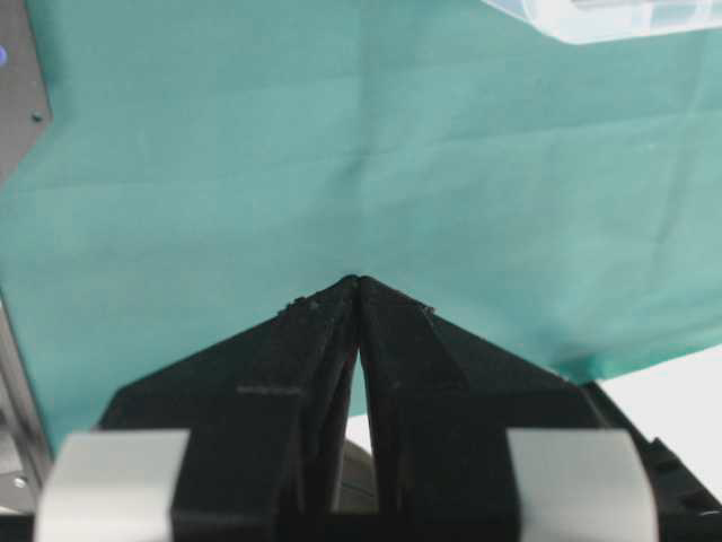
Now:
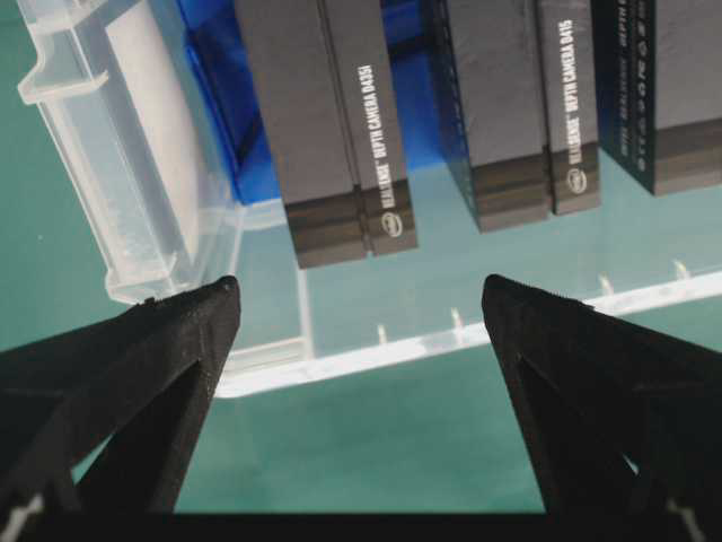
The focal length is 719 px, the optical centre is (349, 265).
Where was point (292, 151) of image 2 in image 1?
out of view
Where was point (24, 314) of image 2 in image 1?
[173, 51]
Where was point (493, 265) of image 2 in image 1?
out of view
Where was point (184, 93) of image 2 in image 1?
out of view
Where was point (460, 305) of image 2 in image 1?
out of view
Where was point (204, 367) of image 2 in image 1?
on the gripper
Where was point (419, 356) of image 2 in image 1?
out of view
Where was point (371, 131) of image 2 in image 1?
out of view
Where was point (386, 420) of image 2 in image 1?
[484, 217]
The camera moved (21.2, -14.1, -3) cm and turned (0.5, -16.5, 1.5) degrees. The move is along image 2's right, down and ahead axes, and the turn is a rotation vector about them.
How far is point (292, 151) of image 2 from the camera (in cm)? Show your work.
Same point in image 1: out of view, so can't triangulate
Depth by eye ≈ 28.7 cm
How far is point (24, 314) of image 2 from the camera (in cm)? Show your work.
Same point in image 1: (173, 51)
Lens distortion: small
Corrected for the turn = (173, 51) rotated by (-0.5, 16.5, -1.5) degrees = (378, 66)
Parallax in x = 378 − 24 = 354 px
Pixels from centre = 378 − 349 = 29 px
Depth = (focal length × move right − pixels from centre × move ahead) ÷ parallax = (719 × 21.2 − 29 × (-3)) ÷ 354 = (15242.8 − (-87)) ÷ 354 = 15329.8 ÷ 354 = 43.3 cm
